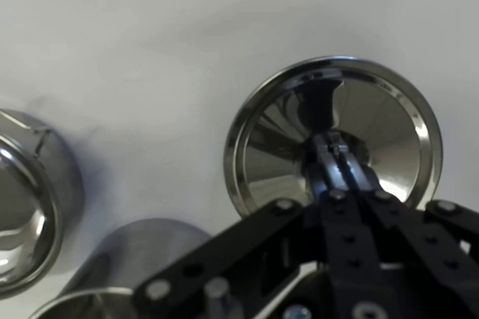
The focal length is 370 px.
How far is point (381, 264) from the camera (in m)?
0.091
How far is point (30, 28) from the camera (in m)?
0.190
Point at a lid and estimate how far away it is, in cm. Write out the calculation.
Location: (389, 124)
Edge pixels: (226, 139), (439, 128)
Size in pixels = sqrt((439 - 226)^2 + (139 - 128)^2) = 213 px
Physical size: about 10.3 cm
Depth = focal length * physical size / size in pixels = 370 * 10.3 / 213 = 17.9 cm
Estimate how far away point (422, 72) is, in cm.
18.9
